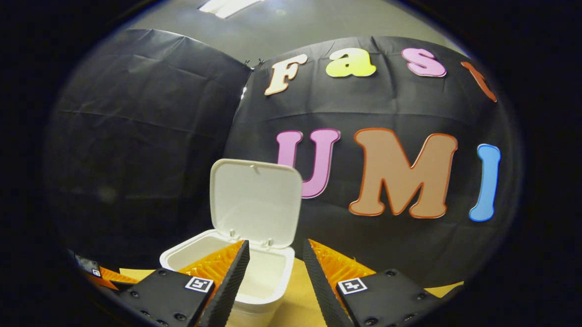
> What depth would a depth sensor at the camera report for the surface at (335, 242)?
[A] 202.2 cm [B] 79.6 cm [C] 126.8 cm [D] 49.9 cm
D
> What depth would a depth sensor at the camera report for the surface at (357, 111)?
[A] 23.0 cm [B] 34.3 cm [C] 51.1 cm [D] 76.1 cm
C
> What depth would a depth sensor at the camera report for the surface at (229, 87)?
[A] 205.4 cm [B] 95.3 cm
B
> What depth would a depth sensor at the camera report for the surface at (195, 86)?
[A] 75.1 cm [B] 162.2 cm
A
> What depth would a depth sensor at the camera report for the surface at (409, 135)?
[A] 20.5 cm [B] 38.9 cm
B
